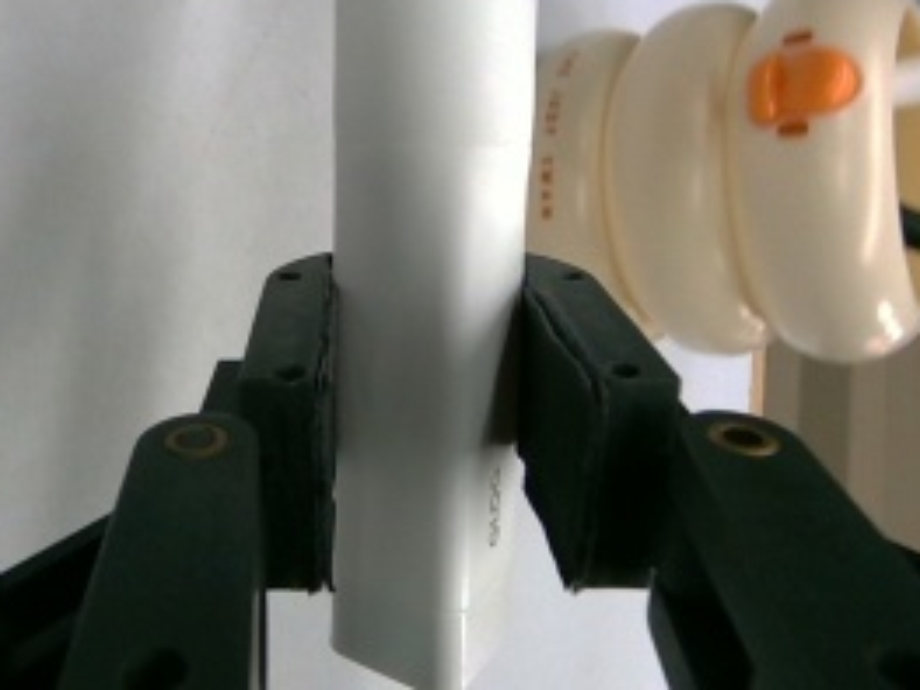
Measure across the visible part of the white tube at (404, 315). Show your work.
Physical size ≈ 1.9 cm
Edges: (337, 315), (512, 315)
Size in pixels = 512 - 337 = 175 px
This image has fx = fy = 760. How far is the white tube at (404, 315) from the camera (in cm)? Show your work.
Distance from the camera = focal length · physical size / size in pixels = 760 · 1.9 / 175 = 8.3 cm
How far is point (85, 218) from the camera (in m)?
0.136
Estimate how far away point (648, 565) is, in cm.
7.2
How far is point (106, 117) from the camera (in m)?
0.140
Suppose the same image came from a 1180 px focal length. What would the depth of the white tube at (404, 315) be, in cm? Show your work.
Distance from the camera = focal length · physical size / size in pixels = 1180 · 1.9 / 175 = 12.8 cm
